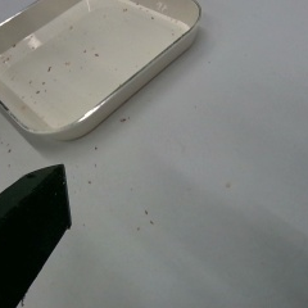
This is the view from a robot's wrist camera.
the surface at (x=174, y=190) distance from viewpoint: 14.8 centimetres
further back: the surface at (x=159, y=71) or the surface at (x=272, y=108): the surface at (x=159, y=71)
measured depth of the tray located at (x=174, y=44): 18.2 centimetres
the surface at (x=257, y=51) camera range: 18.9 centimetres
the surface at (x=289, y=223) camera distance: 12.5 centimetres
Euclidean distance the tray located at (x=174, y=44) to the surface at (x=272, y=108): 7.6 centimetres
d(the surface at (x=159, y=71), the surface at (x=174, y=190)): 9.0 centimetres
the surface at (x=26, y=149) range from camera: 18.7 centimetres
